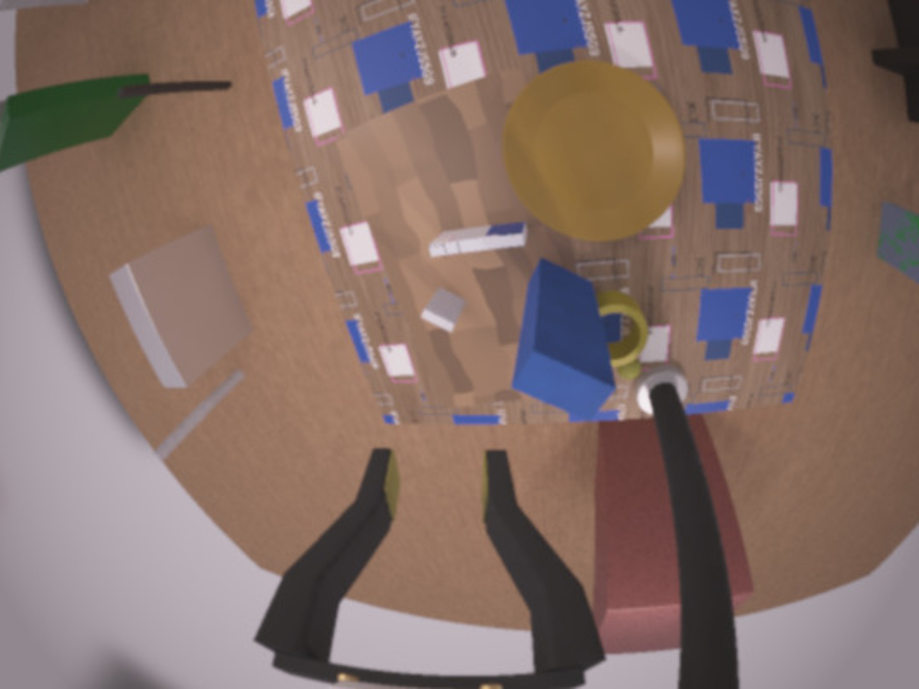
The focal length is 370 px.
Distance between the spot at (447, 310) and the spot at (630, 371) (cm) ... 28.5
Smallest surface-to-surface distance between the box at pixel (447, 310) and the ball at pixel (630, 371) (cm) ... 25.1
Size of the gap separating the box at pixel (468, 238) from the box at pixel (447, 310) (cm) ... 7.2
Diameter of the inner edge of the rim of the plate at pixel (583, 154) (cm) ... 23.1
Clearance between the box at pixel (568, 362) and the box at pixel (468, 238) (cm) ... 4.0
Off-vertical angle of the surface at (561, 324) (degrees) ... 0
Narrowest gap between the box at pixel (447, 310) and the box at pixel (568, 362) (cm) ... 9.8
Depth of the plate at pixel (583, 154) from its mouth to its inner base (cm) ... 1.5
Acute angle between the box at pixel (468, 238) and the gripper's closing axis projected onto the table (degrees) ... 11
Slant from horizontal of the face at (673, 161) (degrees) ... 23
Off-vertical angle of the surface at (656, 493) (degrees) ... 0
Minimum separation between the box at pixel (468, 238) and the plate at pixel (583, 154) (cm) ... 1.8
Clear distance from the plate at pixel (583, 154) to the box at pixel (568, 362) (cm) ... 4.8
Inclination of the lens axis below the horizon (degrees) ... 56
